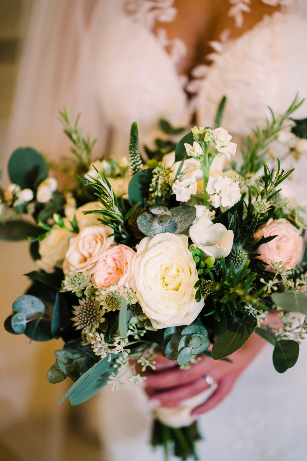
Edge to edge, how wide is the blush pink ranunculus at (280, 244) (inches)? A rough figure will do. Answer in a sentence.
From the image, the width of the blush pink ranunculus at (280, 244) is estimated at 2 in.
Please work out how wide the white rose at (166, 280) is. (in inches) A rough figure will do. Tell me briefly.
The white rose at (166, 280) is approximately 3 in in width.
how big is the eucalyptus leaf at (234, 337) lengthwise
(in inches) A rough figure will do. Answer in a sentence.
The maximum extent of the eucalyptus leaf at (234, 337) is roughly 2 in.
Report the depth value at the blush pink ranunculus at (280, 244). (in inches) A rough figure will do. Answer in a sentence.
The camera sees the blush pink ranunculus at (280, 244) at a depth of 14 in.
